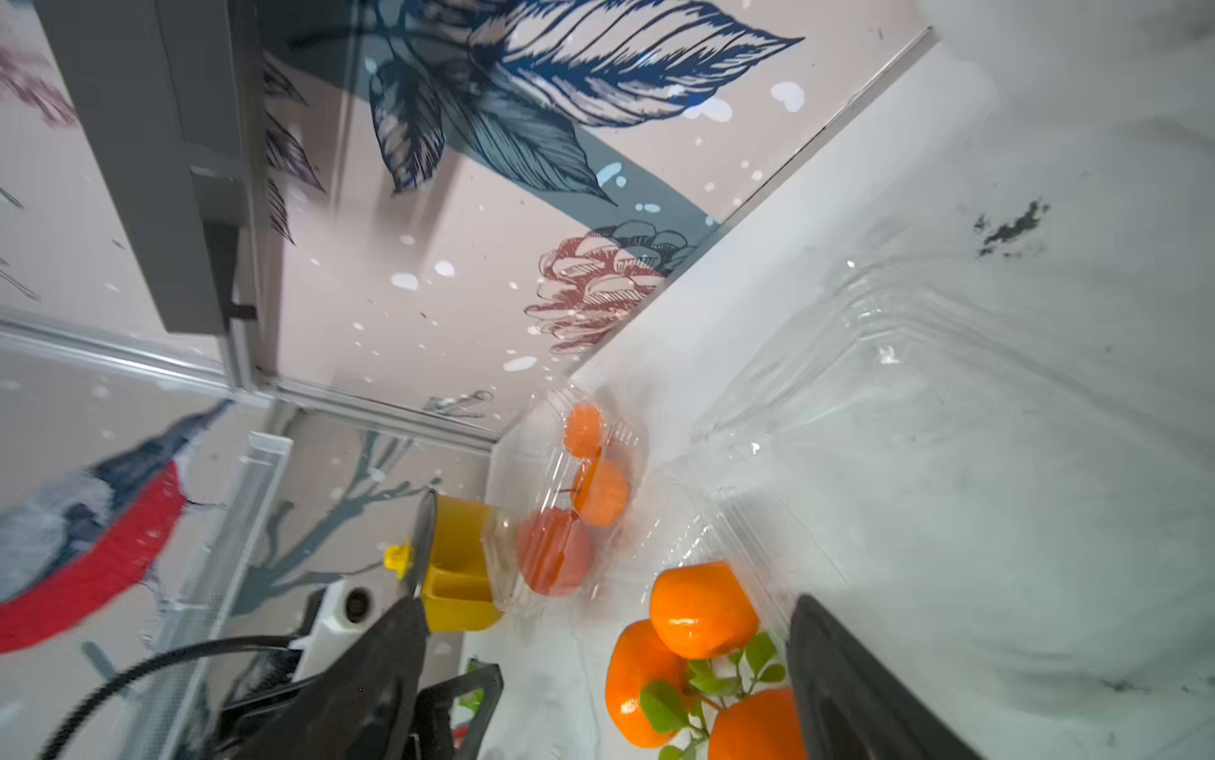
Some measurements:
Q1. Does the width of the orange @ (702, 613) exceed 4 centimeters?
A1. Yes

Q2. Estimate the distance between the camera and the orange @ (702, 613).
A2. 23.4 centimeters

